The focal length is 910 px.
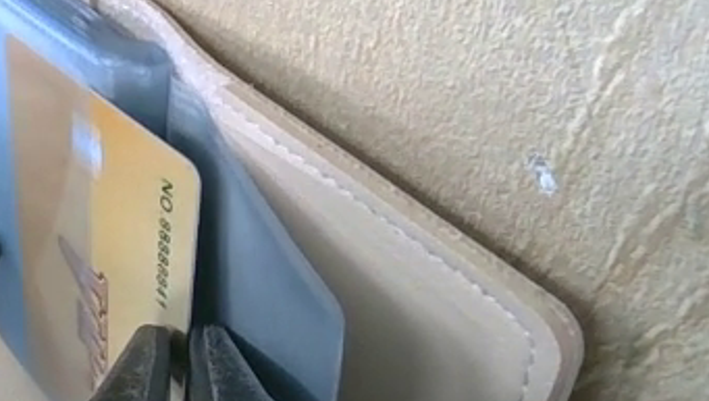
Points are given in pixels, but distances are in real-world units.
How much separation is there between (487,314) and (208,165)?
51mm

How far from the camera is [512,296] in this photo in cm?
9.9

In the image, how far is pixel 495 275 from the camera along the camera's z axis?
0.102 meters

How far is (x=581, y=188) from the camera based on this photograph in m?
0.095

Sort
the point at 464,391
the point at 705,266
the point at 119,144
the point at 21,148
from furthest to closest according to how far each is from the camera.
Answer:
the point at 21,148 → the point at 119,144 → the point at 464,391 → the point at 705,266

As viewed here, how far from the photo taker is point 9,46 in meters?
0.154

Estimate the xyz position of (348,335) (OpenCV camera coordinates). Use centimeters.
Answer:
(-0.1, 1.8, 12.2)

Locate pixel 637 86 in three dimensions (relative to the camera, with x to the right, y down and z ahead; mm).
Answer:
(25, -10, 88)

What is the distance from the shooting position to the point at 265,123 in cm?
12.2

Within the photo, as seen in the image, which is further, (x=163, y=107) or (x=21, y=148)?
(x=21, y=148)

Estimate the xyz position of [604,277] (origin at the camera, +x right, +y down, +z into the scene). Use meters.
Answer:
(0.024, 0.008, 0.095)

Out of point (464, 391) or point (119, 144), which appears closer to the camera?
point (464, 391)

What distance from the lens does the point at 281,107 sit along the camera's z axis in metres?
0.126

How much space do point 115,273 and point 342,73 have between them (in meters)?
0.059

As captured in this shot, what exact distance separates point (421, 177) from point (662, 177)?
0.097 feet

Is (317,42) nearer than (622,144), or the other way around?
(622,144)

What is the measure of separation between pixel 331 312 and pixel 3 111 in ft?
0.278

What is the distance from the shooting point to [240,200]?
0.421 feet

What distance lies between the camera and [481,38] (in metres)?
0.099

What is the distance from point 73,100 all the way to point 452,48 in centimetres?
6.9

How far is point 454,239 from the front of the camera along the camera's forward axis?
106mm

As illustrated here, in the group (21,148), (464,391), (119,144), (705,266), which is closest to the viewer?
(705,266)

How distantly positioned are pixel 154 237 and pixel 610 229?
0.071m
